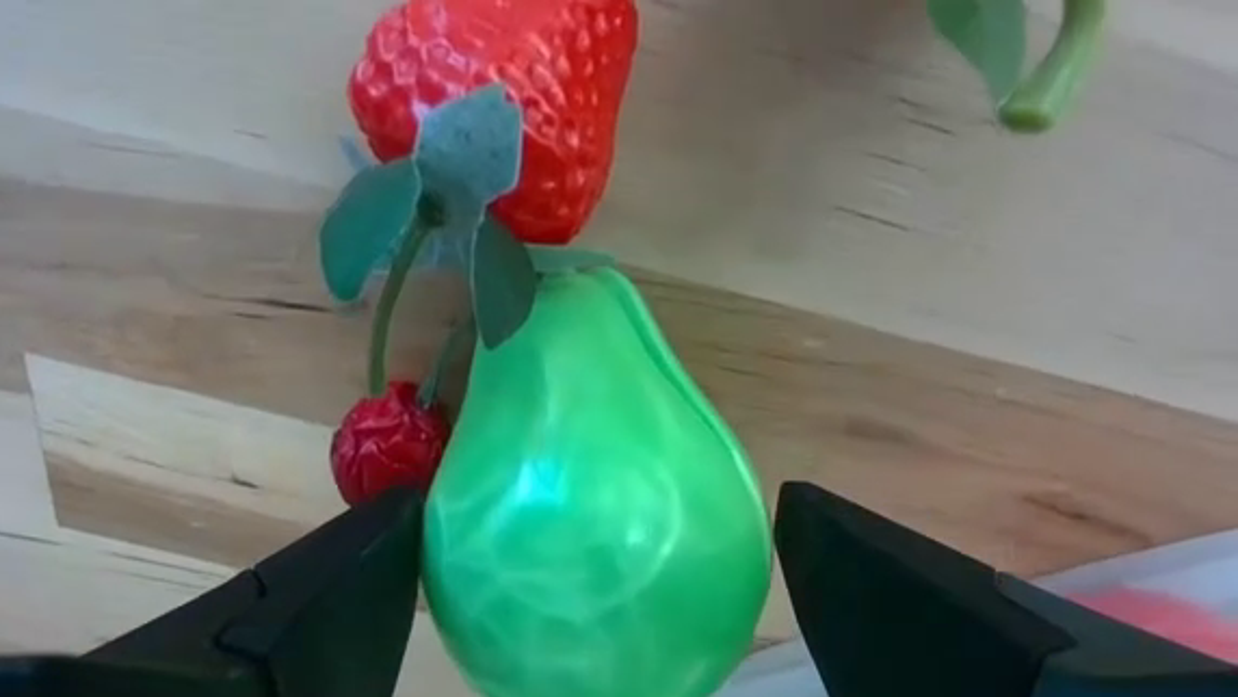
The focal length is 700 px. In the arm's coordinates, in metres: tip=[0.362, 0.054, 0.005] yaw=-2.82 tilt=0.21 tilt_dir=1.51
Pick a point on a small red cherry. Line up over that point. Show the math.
Small red cherry: pixel (384, 444)
Spot straight below the gripper: (615, 518)
Offset right in the image ≈ -0.037 m
Offset up in the image ≈ 0.010 m
Image right, in the arm's axes = (cos(yaw), sin(yaw)) = (cos(-2.82), sin(-2.82)) = (-0.949, -0.316)
Image up, in the arm's axes = (-sin(yaw), cos(yaw)) = (0.316, -0.949)
Move = offset right × image right + offset up × image up = -0.037 × (-0.949, -0.316) + 0.010 × (0.316, -0.949) = (0.038, 0.002) m
Goal = tip + move = (0.362, 0.054) + (0.038, 0.002) = (0.400, 0.056) m
Distance to move = √(0.038² + 0.002²) = 0.038 m
Lined up to begin with (within 0.02 m)? 0.038 ≥ 0.02, so no
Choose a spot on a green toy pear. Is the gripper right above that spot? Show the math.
Green toy pear: pixel (589, 434)
Spot straight below the gripper: (615, 518)
Offset right in the image ≈ -0.005 m
Offset up in the image ≈ 0.024 m
Image right, in the arm's axes = (cos(yaw), sin(yaw)) = (cos(-2.82), sin(-2.82)) = (-0.949, -0.316)
Image up, in the arm's axes = (-sin(yaw), cos(yaw)) = (0.316, -0.949)
Move = offset right × image right + offset up × image up = -0.005 × (-0.949, -0.316) + 0.024 × (0.316, -0.949) = (0.012, -0.021) m
Goal = tip + move = (0.362, 0.054) + (0.012, -0.021) = (0.374, 0.033) m
Distance to move = √(0.012² + (-0.021)²) = 0.024 m
Lined up (within 0.02 m)? 0.024 ≥ 0.02, so no
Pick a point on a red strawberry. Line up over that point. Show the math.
Red strawberry: pixel (557, 120)
Spot straight below the gripper: (615, 518)
Offset right in the image ≈ -0.009 m
Offset up in the image ≈ 0.060 m
Image right, in the arm's axes = (cos(yaw), sin(yaw)) = (cos(-2.82), sin(-2.82)) = (-0.949, -0.316)
Image up, in the arm's axes = (-sin(yaw), cos(yaw)) = (0.316, -0.949)
Move = offset right × image right + offset up × image up = -0.009 × (-0.949, -0.316) + 0.060 × (0.316, -0.949) = (0.028, -0.054) m
Goal = tip + move = (0.362, 0.054) + (0.028, -0.054) = (0.390, 0.000) m
Distance to move = √(0.028² + (-0.054)²) = 0.061 m
Lined up to begin with (within 0.02 m)? 0.061 ≥ 0.02, so no
